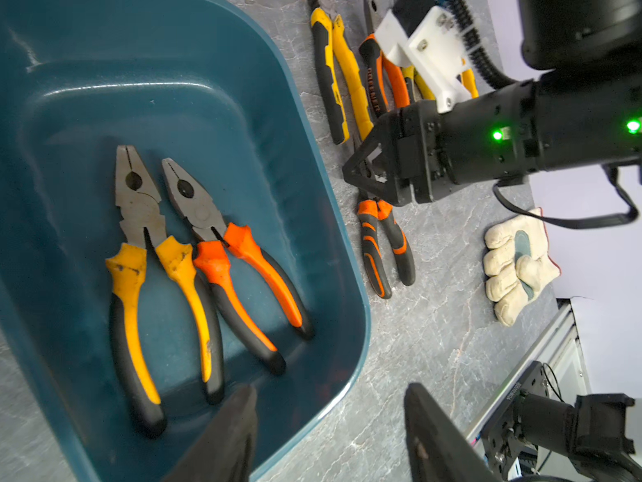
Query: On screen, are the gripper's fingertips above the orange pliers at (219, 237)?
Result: No
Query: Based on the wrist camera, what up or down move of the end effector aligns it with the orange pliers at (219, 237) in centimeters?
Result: Up by 0.3 centimeters
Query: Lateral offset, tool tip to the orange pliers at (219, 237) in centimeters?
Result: Left by 7.5 centimeters
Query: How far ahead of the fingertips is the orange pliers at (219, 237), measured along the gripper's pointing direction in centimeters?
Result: 11.5 centimeters
